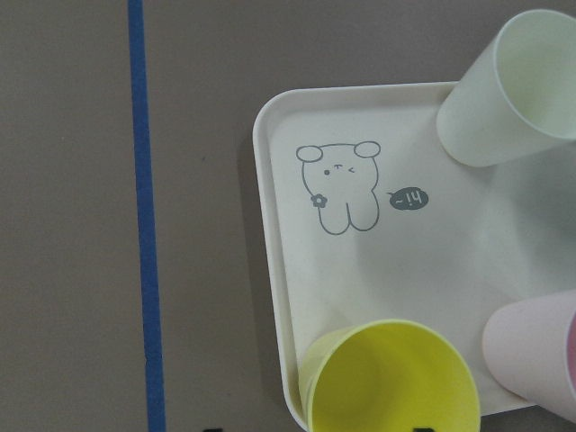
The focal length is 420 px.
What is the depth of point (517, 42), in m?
0.246
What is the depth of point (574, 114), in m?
0.248
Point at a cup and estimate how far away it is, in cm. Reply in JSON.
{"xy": [510, 110], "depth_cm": 22.0}
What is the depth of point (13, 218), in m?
0.249
